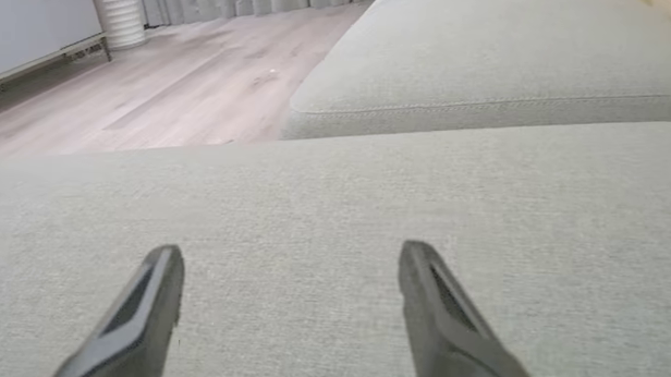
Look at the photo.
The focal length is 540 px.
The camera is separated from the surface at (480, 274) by 0.272 m.
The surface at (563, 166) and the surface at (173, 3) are 4.215 m apart.
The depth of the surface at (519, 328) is 0.238 m.
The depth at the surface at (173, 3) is 4.092 m.
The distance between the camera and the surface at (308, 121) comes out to 0.711 m.
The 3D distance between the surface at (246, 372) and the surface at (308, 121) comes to 0.506 m.
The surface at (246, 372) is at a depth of 0.233 m.
